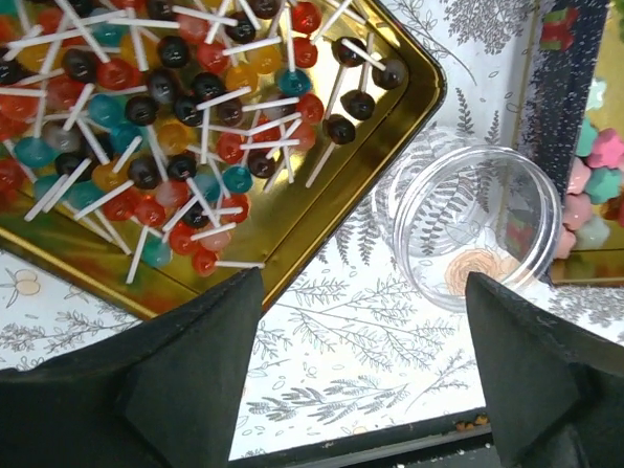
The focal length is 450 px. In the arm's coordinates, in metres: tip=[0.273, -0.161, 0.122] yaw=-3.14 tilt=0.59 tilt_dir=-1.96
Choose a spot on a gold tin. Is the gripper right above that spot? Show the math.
Gold tin: pixel (297, 214)
Spot straight below the gripper: (324, 216)
Error right in the image ≈ -0.009 m
Error up in the image ≈ -0.008 m
Image right, in the arm's axes = (cos(yaw), sin(yaw)) = (cos(-3.14), sin(-3.14)) = (-1.000, -0.002)
Image up, in the arm's axes = (-sin(yaw), cos(yaw)) = (0.002, -1.000)
Move = error right × image right + error up × image up = -0.009 × (-1.000, -0.002) + (-0.008) × (0.002, -1.000) = (0.009, 0.008) m
Target = tip + move = (0.273, -0.161) + (0.009, 0.008) = (0.282, -0.153) m
Distance to move = √(0.009² + 0.008²) = 0.012 m
Lined up (within 0.02 m)? 0.012 < 0.02, so yes
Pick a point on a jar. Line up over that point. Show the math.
Jar: pixel (467, 203)
Spot straight below the gripper: (324, 216)
Error right in the image ≈ 0.093 m
Error up in the image ≈ -0.010 m (measured parallel to the ground, though from here the point appears above the landing spot)
Image right, in the arm's axes = (cos(yaw), sin(yaw)) = (cos(-3.14), sin(-3.14)) = (-1.000, -0.002)
Image up, in the arm's axes = (-sin(yaw), cos(yaw)) = (0.002, -1.000)
Move = error right × image right + error up × image up = 0.093 × (-1.000, -0.002) + (-0.010) × (0.002, -1.000) = (-0.093, 0.010) m
Target = tip + move = (0.273, -0.161) + (-0.093, 0.010) = (0.180, -0.151) m
Distance to move = √((-0.093)² + 0.010²) = 0.094 m
Lined up before the move (within 0.02 m)? 0.094 ≥ 0.02, so no
